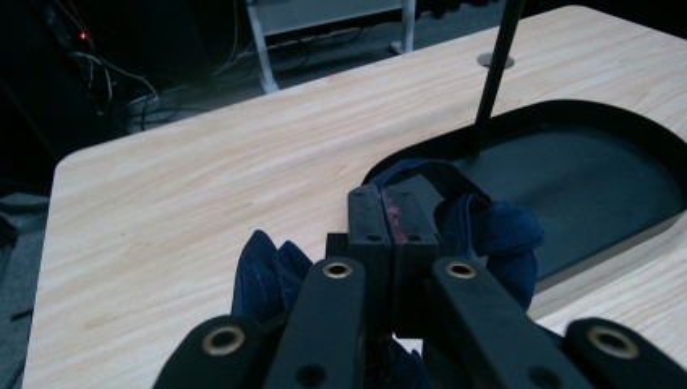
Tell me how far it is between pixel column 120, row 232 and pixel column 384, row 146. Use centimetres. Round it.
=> 26 centimetres
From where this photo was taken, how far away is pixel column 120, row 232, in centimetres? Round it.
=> 31 centimetres
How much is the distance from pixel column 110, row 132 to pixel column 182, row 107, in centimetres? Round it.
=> 34 centimetres
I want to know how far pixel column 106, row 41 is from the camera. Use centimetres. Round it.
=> 151 centimetres
